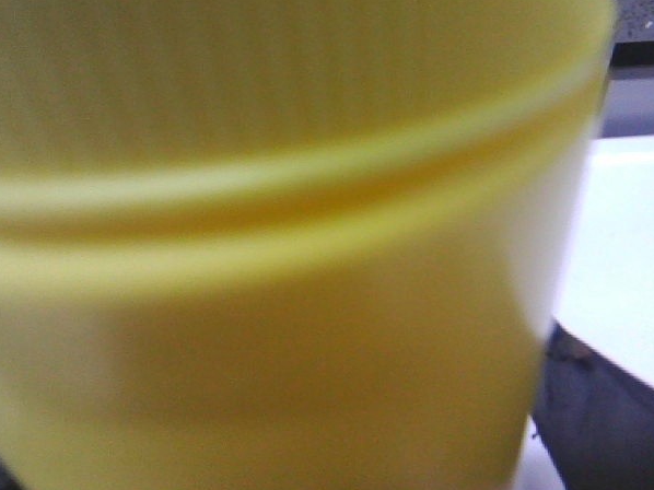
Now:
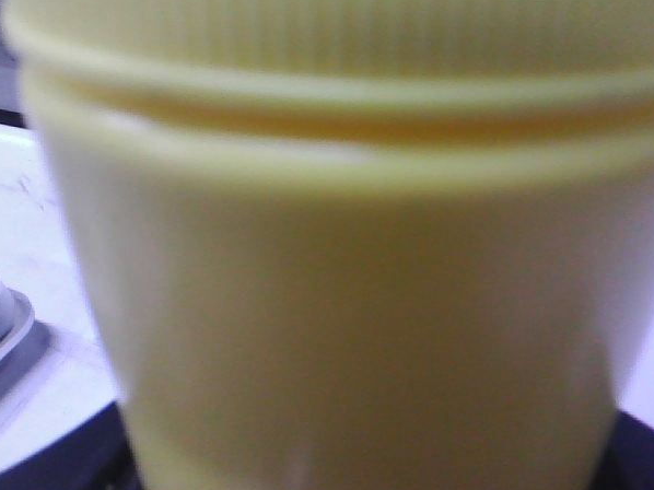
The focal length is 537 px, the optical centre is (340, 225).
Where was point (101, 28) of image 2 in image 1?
out of view
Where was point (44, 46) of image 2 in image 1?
out of view
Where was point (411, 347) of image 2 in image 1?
moved
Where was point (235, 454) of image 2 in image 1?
on the gripper
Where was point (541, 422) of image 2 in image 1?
on the gripper
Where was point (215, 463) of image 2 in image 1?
on the gripper
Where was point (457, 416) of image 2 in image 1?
on the gripper
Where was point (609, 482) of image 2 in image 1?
on the gripper
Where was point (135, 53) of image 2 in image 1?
out of view
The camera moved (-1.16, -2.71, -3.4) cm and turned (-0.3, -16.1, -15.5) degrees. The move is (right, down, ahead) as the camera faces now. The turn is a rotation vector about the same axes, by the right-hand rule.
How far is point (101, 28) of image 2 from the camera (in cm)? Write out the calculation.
In image 1: out of view, so can't triangulate
Depth ≈ 18.7 cm
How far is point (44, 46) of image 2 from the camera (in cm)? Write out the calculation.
In image 1: out of view, so can't triangulate
Depth ≈ 20.1 cm
